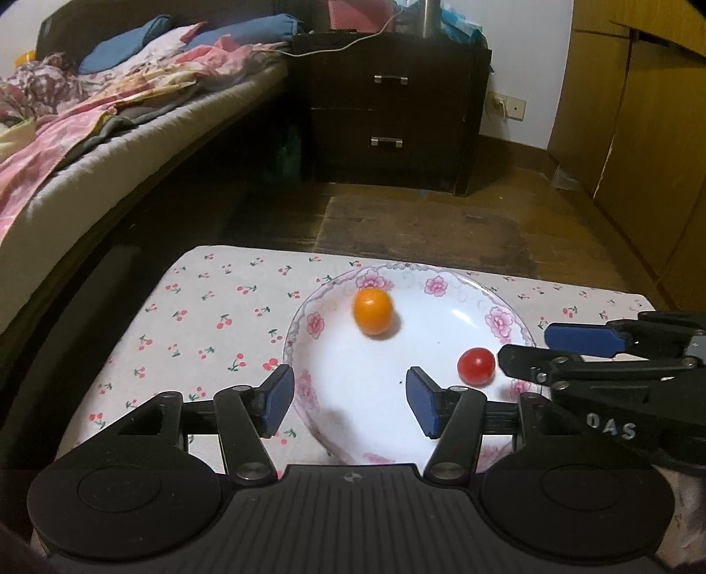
From where the camera sits, does point <493, 333> lie nearer than point <453, 549>? Answer yes or no.

No.

how about the small round orange fruit at <373, 311>, is it farther than 200 mm from the camera
Answer yes or no.

Yes.

For this image, determine the depth of point <352, 425>.

203 mm.

depth of point <529, 409>

83 mm.

Let me know the depth of point <225, 409>.

88 mm.

Distance of point <161, 366> from the lens?

234 mm.

At what distance from the camera does point <411, 557> appear?

39 mm.

